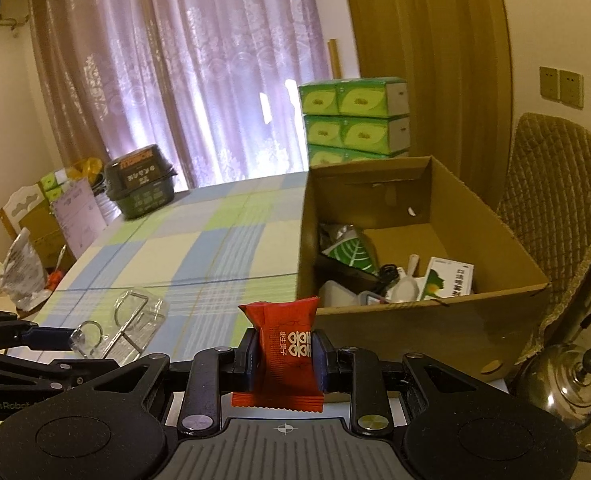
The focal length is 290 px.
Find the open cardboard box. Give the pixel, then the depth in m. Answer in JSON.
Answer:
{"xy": [426, 331], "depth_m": 0.199}

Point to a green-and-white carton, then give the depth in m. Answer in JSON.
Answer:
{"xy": [449, 279], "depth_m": 0.301}

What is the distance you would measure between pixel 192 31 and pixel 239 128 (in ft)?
2.123

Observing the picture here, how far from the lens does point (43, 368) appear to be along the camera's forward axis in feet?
0.361

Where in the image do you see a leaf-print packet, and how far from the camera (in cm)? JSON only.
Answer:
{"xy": [349, 251], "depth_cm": 37.4}

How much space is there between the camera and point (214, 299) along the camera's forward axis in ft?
1.407

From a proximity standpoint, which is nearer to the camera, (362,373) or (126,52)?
(362,373)

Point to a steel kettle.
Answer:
[566,379]

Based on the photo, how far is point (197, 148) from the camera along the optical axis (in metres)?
1.603

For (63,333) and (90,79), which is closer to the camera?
(63,333)

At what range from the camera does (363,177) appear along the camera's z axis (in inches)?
18.65

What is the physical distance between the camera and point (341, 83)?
1.961 feet

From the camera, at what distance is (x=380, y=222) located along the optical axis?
513 mm

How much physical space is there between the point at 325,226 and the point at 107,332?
38.2 cm

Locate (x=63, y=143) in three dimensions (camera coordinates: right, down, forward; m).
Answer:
(-1.566, -0.705, 1.521)

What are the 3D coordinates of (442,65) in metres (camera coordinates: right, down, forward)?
(0.406, -0.487, 0.653)

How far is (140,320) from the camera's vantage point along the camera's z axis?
0.191 meters

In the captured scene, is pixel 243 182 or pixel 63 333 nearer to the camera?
pixel 63 333

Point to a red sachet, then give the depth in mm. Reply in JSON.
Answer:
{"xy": [286, 347], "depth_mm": 129}

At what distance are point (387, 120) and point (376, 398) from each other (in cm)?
59.9

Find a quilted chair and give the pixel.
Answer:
(554,210)

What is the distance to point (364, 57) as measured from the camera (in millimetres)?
664

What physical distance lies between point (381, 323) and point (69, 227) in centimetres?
143.5
